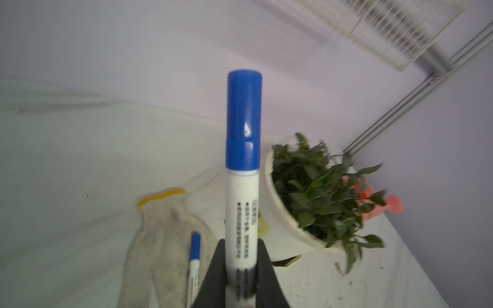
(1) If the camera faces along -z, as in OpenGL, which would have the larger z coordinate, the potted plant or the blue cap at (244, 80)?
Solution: the blue cap
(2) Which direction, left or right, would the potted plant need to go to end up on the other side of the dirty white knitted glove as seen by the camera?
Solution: left
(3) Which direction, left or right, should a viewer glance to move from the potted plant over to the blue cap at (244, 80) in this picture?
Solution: left
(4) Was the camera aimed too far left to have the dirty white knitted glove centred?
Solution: no
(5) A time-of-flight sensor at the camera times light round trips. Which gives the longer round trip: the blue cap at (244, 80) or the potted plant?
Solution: the potted plant
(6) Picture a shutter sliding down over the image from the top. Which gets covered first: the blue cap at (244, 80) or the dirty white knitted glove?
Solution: the blue cap
